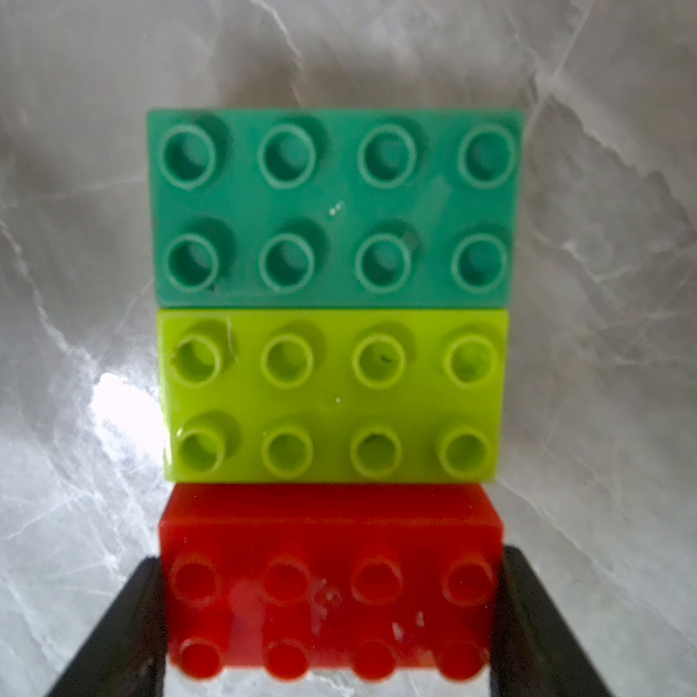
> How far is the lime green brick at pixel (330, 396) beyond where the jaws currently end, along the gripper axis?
0.8 cm or so.
